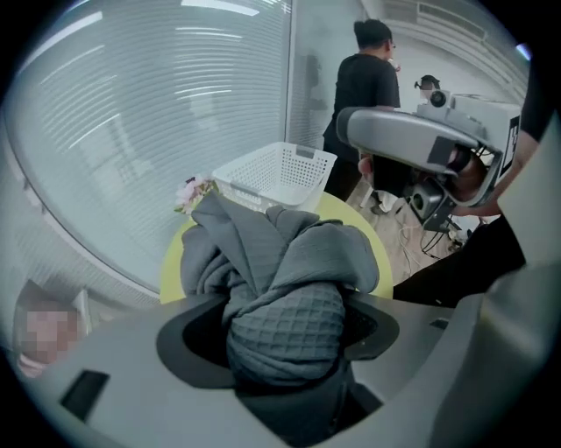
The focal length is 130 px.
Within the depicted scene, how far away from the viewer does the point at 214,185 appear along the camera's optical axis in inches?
14.65

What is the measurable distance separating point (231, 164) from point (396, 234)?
2.010m

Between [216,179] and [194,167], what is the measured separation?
0.236m

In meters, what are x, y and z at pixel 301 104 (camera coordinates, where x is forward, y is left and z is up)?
(0.668, -0.133, 0.770)

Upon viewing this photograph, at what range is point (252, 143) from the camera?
0.613 m

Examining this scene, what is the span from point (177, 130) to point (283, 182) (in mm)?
493

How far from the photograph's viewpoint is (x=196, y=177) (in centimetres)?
36.9

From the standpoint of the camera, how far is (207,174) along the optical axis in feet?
1.688

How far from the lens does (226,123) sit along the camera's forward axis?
0.451 m

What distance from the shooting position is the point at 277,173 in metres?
0.606

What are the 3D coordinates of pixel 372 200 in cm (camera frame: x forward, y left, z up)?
(180.9, -141.4, 37.4)

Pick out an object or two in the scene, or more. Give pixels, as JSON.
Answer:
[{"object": "garment", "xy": [285, 297]}]

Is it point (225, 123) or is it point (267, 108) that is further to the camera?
point (267, 108)

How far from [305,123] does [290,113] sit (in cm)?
20.0

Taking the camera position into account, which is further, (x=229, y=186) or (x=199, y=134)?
(x=199, y=134)

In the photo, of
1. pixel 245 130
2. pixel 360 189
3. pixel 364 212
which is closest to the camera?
pixel 245 130

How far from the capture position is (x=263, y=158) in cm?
48.1

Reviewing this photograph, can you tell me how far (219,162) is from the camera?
53.2 centimetres
